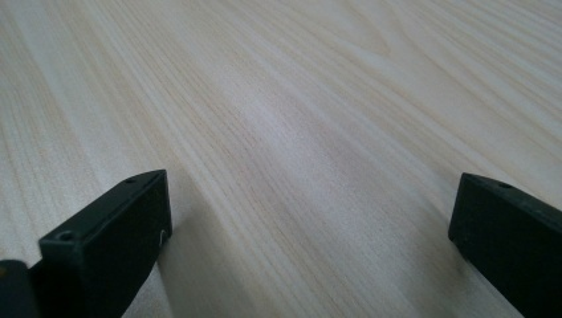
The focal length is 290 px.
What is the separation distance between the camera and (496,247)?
6.9 centimetres

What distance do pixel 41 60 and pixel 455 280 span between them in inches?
7.56

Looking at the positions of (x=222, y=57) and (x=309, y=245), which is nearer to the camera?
(x=309, y=245)

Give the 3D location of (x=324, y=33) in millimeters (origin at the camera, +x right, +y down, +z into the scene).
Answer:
(21, -61, 140)

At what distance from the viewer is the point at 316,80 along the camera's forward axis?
0.415 ft

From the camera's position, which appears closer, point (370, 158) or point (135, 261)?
point (135, 261)

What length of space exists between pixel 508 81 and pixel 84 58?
0.193 m

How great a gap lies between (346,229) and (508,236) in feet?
0.143

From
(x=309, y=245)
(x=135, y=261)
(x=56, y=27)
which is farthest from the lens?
(x=56, y=27)

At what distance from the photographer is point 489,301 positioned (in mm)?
86

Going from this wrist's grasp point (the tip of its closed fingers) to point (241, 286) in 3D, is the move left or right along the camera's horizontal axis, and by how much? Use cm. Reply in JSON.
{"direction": "left", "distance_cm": 2.1}

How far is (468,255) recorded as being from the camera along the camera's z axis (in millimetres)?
81

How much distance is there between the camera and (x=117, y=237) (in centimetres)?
6.0

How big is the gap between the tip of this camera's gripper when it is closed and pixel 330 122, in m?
0.024

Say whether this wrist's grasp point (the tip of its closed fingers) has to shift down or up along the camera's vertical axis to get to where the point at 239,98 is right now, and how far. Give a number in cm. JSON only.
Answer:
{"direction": "up", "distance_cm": 3.2}

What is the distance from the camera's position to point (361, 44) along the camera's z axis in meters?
0.136

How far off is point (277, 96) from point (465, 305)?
9.8 cm

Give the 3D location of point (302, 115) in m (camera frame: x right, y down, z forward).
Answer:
(0.009, -0.018, 0.118)

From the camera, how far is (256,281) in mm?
90

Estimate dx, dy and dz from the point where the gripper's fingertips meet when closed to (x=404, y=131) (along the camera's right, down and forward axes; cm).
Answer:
(4.0, -1.7, 0.2)

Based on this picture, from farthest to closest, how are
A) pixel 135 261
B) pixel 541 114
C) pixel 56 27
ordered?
pixel 56 27 > pixel 541 114 > pixel 135 261

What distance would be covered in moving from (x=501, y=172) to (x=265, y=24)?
0.396 feet

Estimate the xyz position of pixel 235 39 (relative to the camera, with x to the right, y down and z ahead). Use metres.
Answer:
(-0.022, -0.058, 0.139)

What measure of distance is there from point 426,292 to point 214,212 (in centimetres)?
7.2

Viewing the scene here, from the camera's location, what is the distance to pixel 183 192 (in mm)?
103

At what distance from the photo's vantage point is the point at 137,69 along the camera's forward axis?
0.429ft

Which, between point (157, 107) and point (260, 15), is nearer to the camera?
point (157, 107)
